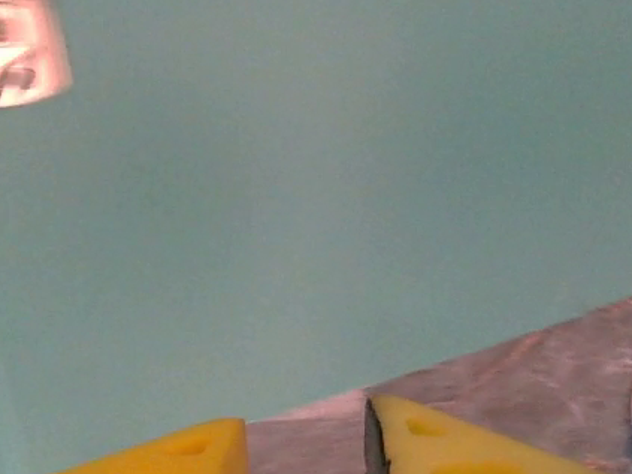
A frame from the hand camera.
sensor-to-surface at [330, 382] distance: 190 mm
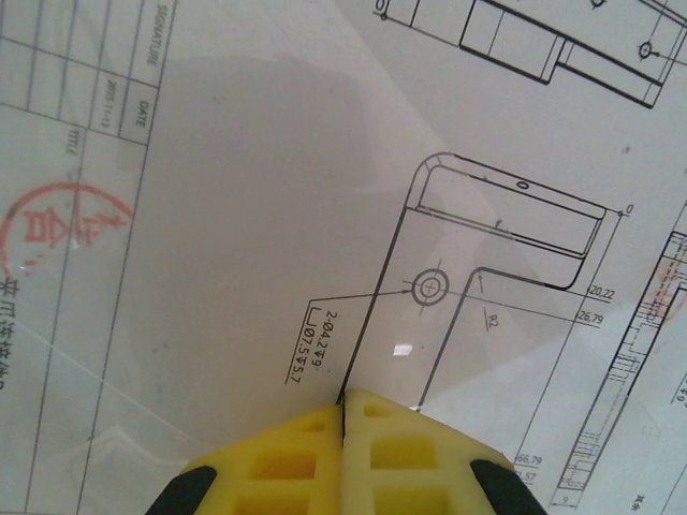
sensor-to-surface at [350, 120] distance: 74 mm
